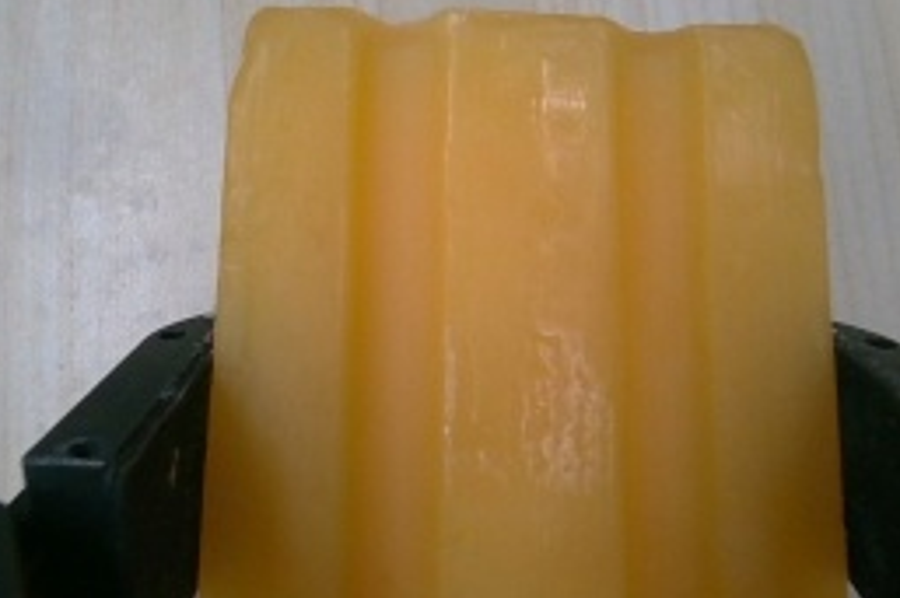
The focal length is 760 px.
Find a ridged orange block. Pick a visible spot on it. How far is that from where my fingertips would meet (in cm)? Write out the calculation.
Where the fingertips would meet: pixel (496, 344), depth: about 11.2 cm
Ridged orange block: pixel (523, 466), depth: about 7.6 cm
Forward = object depth - fingertip depth = 7.6 - 11.2 = -3.6 cm
Right of the fingertips: about 0.0 cm
Down from the fingertips: about 1.0 cm
Straight-line distance = sqrt(forward^2 + right^2 + down^2) = sqrt((-3.6)^2 + 0.0^2 + 1.0^2) = 3.7 cm
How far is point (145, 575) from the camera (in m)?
0.069
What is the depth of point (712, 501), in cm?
7.7
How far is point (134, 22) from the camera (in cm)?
18.4
